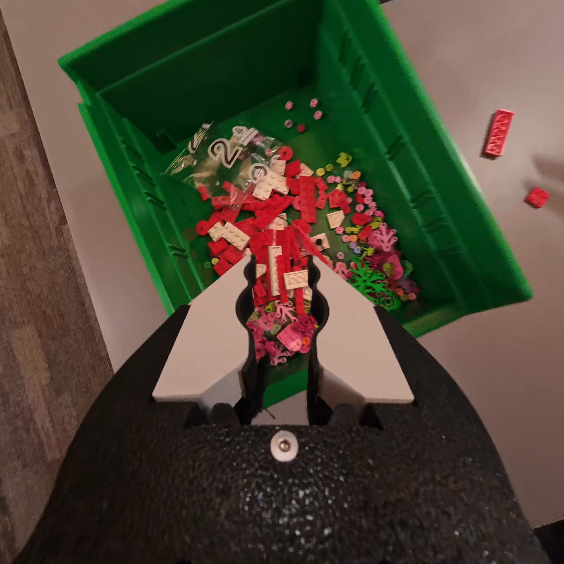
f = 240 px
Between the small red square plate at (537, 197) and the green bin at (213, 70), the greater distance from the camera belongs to the small red square plate.
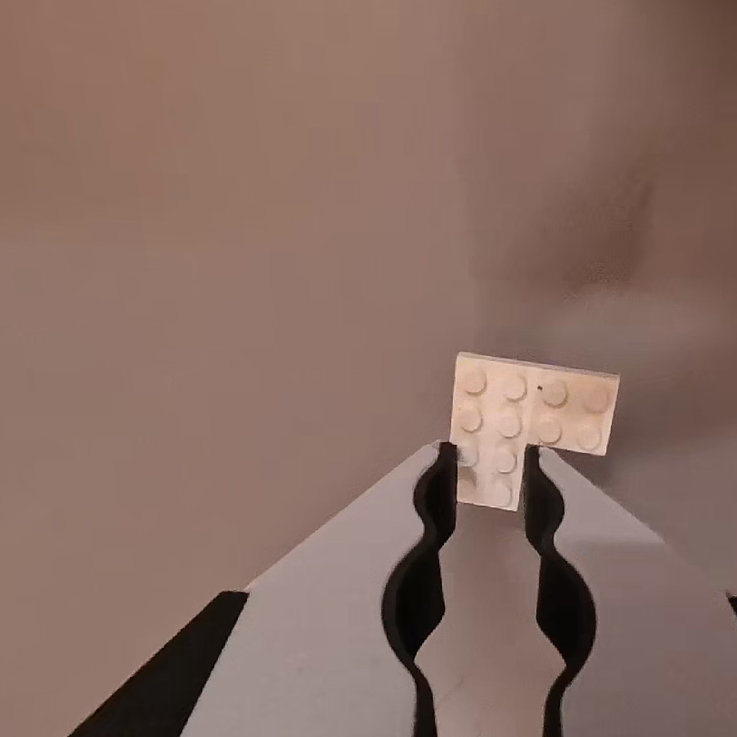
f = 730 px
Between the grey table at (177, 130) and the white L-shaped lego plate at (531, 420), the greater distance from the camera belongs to the grey table.
